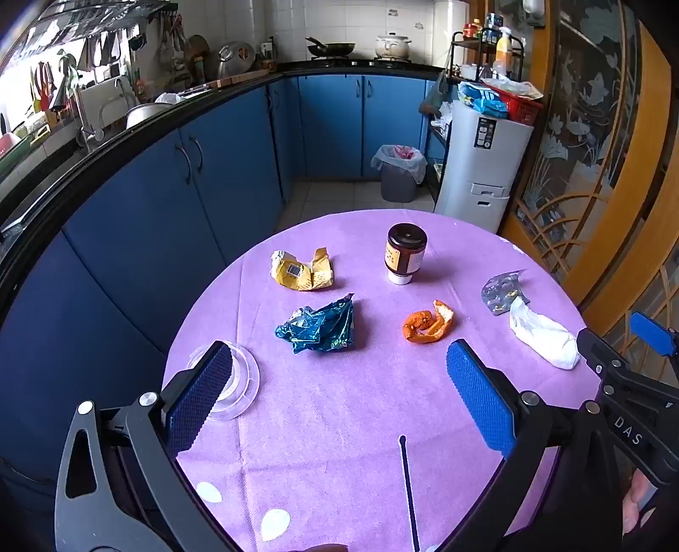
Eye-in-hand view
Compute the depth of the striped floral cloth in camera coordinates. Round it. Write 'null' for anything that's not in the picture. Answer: null
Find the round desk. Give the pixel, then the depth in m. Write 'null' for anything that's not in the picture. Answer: [339, 424], 0.20 m
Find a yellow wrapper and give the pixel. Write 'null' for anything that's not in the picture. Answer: [301, 271]
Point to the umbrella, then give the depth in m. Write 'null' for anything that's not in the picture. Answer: null
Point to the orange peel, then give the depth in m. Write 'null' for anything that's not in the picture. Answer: [428, 325], 0.27 m
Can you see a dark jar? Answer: Yes.
